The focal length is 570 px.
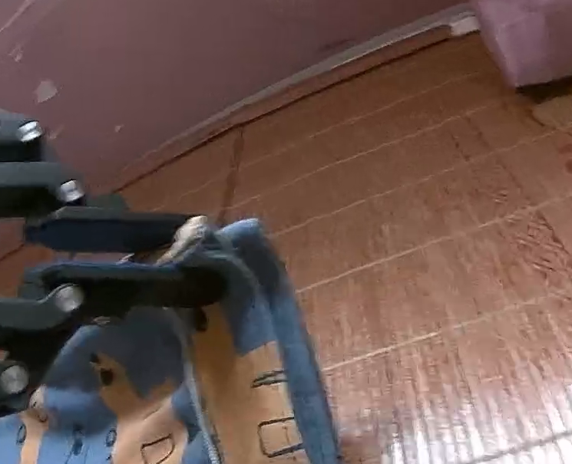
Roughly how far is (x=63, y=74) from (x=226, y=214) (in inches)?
13.50

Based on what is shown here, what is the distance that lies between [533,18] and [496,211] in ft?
0.491

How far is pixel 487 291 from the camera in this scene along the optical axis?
201 millimetres

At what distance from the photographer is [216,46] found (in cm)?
57.1

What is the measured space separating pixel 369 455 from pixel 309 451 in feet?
0.077

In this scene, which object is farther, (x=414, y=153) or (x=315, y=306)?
(x=414, y=153)

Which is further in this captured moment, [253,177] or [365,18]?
[365,18]

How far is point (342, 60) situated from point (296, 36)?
0.059 m

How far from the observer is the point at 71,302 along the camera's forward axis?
5.71 inches

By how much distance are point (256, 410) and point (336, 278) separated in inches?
4.12

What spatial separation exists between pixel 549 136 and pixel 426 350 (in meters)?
0.152

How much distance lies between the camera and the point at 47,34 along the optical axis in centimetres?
56.8

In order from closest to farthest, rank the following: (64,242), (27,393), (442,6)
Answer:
(27,393) → (64,242) → (442,6)

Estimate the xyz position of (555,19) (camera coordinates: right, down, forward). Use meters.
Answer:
(0.157, -0.134, 0.301)

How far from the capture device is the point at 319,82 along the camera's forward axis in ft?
1.685

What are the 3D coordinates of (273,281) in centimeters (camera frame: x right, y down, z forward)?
(-0.4, 1.5, 16.8)

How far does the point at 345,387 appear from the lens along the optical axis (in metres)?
0.193

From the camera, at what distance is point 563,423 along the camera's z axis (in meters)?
0.139

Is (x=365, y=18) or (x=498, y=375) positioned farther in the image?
(x=365, y=18)

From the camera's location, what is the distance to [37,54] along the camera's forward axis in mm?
578

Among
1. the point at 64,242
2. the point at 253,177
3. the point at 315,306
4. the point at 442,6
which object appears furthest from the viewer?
the point at 442,6

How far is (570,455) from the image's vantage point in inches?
5.12

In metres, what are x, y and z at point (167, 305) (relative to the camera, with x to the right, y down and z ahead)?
(-0.034, 0.021, 0.164)
